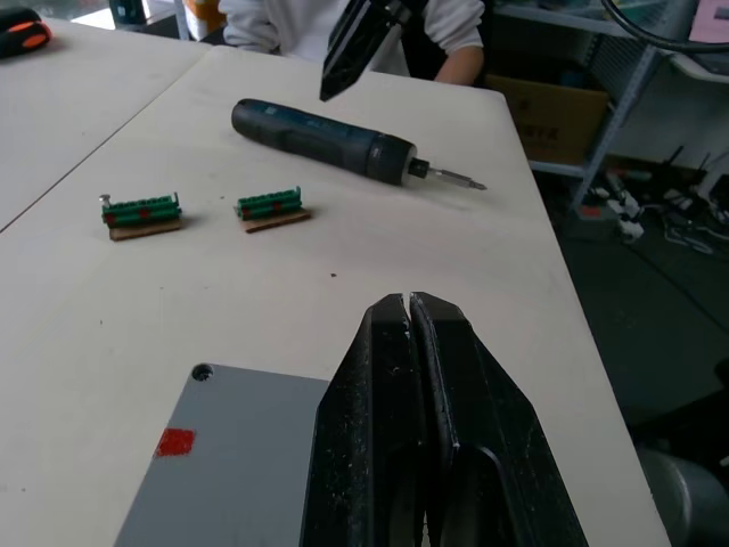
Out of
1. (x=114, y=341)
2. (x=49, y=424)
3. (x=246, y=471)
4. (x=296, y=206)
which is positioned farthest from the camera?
(x=296, y=206)

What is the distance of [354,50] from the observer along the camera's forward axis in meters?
0.292

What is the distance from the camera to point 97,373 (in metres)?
0.221

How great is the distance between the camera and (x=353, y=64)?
301 mm

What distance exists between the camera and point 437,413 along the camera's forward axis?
0.063 meters

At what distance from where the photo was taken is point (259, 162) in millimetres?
385

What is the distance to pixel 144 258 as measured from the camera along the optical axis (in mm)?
283

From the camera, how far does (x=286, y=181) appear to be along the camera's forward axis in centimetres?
36.7

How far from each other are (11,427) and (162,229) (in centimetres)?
14.4

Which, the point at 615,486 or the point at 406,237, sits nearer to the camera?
the point at 615,486

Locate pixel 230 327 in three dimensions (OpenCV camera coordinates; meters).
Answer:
(-0.075, 0.031, 0.251)

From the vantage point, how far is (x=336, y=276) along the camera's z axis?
0.954 ft

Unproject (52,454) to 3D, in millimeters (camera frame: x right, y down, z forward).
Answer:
(-135, 78, 190)

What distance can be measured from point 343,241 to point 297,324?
0.084 m

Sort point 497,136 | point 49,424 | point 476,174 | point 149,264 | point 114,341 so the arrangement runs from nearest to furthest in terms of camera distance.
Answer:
1. point 49,424
2. point 114,341
3. point 149,264
4. point 476,174
5. point 497,136

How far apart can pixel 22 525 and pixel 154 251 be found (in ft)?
0.532

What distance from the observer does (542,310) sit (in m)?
0.292

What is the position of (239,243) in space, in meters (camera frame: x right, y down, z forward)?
(-0.085, -0.020, 0.303)

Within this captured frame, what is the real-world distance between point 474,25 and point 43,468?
95.6 cm

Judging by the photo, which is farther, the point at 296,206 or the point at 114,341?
the point at 296,206

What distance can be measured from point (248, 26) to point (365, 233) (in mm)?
742

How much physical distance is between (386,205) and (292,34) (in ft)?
2.295

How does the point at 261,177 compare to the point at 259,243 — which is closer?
the point at 259,243
